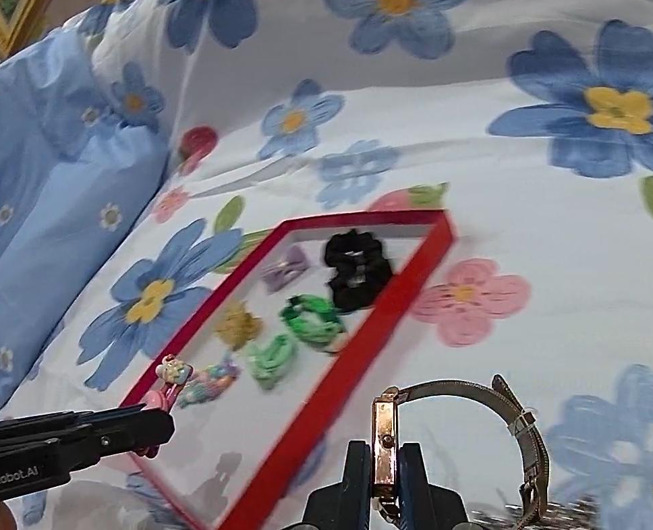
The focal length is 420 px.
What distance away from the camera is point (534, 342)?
21.6 cm

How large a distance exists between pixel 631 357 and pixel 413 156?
316 mm

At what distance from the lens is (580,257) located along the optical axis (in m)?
0.24

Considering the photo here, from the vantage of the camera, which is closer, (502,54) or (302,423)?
(302,423)

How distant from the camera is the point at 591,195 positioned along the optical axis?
0.28m

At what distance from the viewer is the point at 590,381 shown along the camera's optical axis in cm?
17.9

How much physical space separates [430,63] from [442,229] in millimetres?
278

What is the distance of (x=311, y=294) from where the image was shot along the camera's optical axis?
1.137 feet

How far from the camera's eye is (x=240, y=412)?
286mm

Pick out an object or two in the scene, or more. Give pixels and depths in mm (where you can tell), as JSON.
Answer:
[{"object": "flowered bedsheet", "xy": [573, 261], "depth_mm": 244}, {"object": "wristwatch", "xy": [388, 440], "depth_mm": 111}, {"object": "silver chain", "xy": [566, 524]}]

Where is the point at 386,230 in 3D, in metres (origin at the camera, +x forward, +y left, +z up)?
(0.370, -0.053, 0.032)

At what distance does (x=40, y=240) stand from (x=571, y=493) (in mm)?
807

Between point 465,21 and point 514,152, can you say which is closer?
point 514,152

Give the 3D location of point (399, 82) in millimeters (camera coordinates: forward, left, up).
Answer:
(498, -86, 240)

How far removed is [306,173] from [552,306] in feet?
1.22

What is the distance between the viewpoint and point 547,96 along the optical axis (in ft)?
1.29

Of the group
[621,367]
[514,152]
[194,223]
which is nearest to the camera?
[621,367]

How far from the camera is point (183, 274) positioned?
50.6 cm
